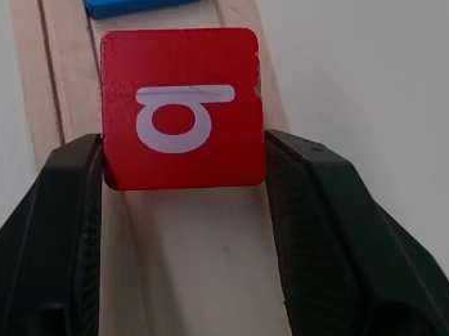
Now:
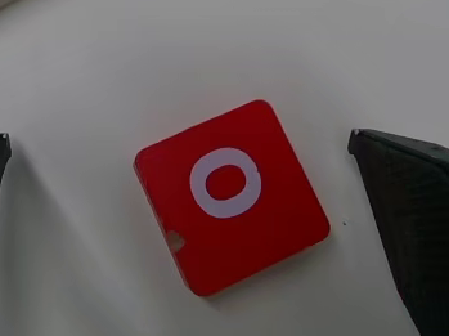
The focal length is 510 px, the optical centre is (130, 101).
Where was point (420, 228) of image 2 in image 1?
on the gripper
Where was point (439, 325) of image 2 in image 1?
on the gripper
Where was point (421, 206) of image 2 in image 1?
on the gripper
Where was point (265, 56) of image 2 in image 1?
out of view
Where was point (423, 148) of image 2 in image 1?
on the gripper
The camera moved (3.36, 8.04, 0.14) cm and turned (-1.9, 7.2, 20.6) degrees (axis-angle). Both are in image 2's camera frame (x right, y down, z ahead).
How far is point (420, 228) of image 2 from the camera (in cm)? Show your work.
Same point in image 1: it moves with the camera, so can't triangulate
Depth ≈ 7.8 cm
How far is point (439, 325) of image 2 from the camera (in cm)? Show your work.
Same point in image 1: it moves with the camera, so can't triangulate
Depth ≈ 7.4 cm
